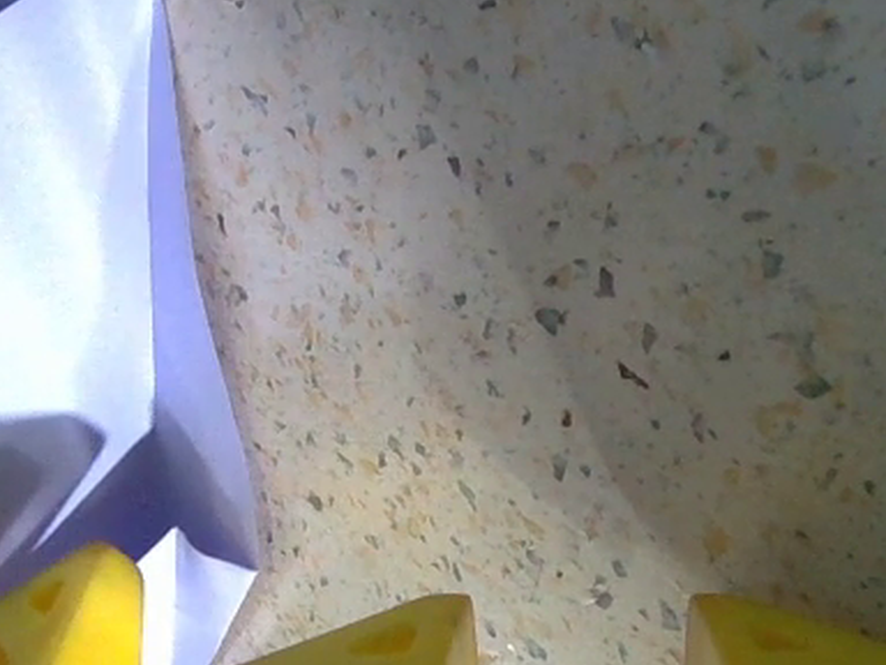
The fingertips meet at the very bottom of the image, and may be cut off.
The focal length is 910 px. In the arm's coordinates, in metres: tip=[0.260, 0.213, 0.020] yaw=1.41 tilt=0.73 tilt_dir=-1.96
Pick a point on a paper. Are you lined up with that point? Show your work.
Paper: pixel (26, 405)
Spot straight below the gripper: (653, 584)
Gap right in the picture ≈ -0.120 m
Gap up in the picture ≈ -0.002 m
Picture right, in the arm's axes = (cos(yaw), sin(yaw)) = (cos(1.41), sin(1.41)) = (0.160, 0.987)
Picture up, in the arm's axes = (-sin(yaw), cos(yaw)) = (-0.987, 0.160)
Move = gap right × picture right + gap up × picture up = -0.120 × (0.160, 0.987) + (-0.002) × (-0.987, 0.160) = (-0.017, -0.119) m
New position = tip + move = (0.260, 0.213) + (-0.017, -0.119) = (0.243, 0.094) m
Length of the move = √((-0.017)² + (-0.119)²) = 0.120 m
Lined up (within 0.02 m)? 0.120 ≥ 0.02, so no
